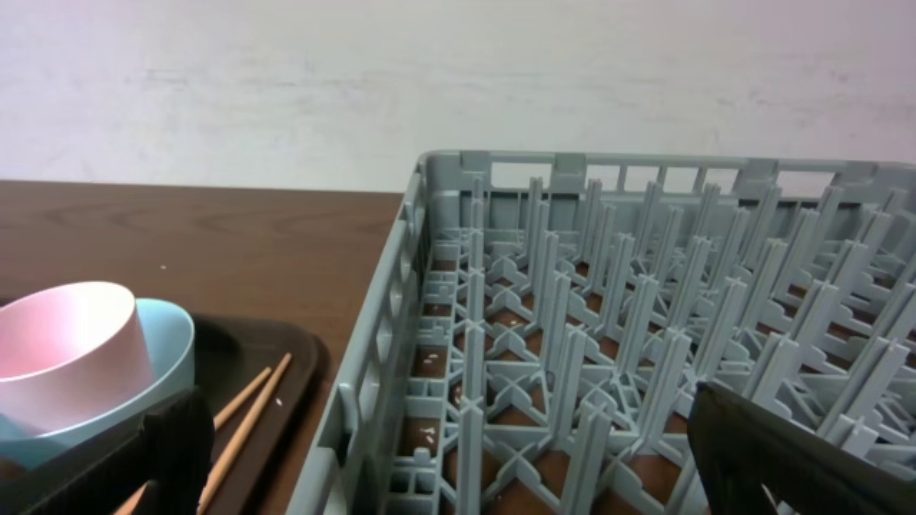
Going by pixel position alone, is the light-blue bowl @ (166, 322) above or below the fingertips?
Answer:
Above.
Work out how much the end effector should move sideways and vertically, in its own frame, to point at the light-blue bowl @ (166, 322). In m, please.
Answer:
0.199 meters to the left; 0.103 meters down.
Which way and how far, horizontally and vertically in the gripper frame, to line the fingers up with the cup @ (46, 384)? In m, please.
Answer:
0.194 meters to the left; 0.075 meters down.
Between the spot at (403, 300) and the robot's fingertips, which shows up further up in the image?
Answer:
The spot at (403, 300).
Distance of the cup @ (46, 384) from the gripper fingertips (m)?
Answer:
~0.231 meters.
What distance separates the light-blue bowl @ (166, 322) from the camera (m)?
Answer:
~0.318 meters.
